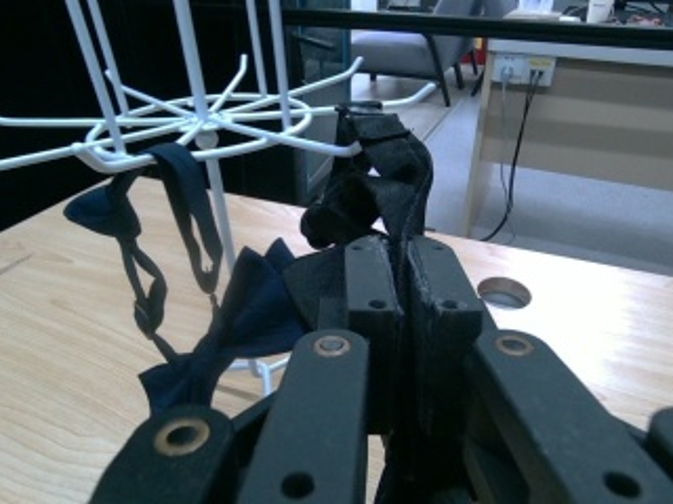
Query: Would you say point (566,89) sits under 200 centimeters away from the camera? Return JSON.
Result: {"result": true}
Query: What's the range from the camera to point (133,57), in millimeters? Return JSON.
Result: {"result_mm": 1319}
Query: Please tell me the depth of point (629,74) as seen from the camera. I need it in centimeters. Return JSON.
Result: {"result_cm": 119.8}
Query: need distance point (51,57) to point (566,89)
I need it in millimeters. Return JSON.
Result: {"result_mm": 1397}
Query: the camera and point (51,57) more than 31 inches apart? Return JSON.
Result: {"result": true}
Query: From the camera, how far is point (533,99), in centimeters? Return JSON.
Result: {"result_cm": 131.2}
